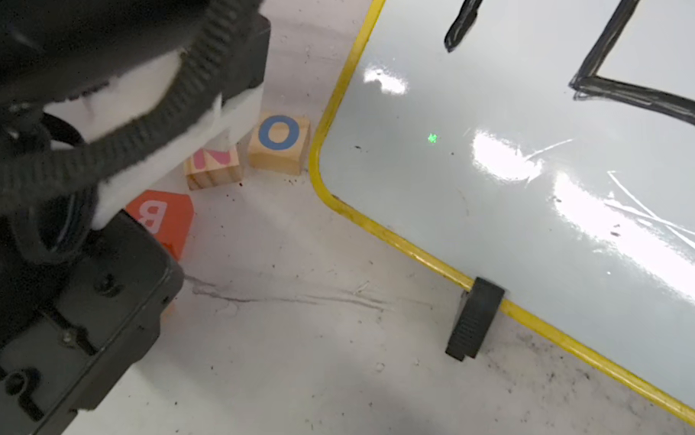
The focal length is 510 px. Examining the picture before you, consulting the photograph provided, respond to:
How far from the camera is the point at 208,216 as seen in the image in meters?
0.274

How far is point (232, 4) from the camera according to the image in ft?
0.242

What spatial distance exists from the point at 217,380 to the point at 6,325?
4.39 inches

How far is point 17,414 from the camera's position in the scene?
13.1 centimetres

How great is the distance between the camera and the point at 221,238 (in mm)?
268

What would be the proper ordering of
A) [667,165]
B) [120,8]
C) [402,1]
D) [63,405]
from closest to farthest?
[120,8], [63,405], [667,165], [402,1]

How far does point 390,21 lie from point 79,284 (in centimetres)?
17.7

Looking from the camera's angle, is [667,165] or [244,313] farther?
[244,313]

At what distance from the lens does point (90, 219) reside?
142 millimetres

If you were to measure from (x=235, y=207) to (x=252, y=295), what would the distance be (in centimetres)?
5.0

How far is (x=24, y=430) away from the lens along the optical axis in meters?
0.130

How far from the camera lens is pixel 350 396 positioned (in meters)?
0.233

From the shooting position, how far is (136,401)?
0.225m

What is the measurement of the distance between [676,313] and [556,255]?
49 millimetres

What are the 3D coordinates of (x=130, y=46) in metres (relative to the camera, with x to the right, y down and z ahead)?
(-0.033, -0.024, 0.076)

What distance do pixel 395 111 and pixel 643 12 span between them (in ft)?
0.359

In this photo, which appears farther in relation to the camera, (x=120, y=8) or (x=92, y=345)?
(x=92, y=345)

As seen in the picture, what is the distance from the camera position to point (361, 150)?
0.831ft

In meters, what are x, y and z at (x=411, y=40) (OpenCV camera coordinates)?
(0.030, -0.079, 0.245)

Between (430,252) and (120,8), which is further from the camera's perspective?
(430,252)

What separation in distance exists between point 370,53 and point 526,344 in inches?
5.94

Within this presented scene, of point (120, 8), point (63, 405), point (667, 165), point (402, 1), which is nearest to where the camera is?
point (120, 8)

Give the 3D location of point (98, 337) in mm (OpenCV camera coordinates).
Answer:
(-69, 31, 140)
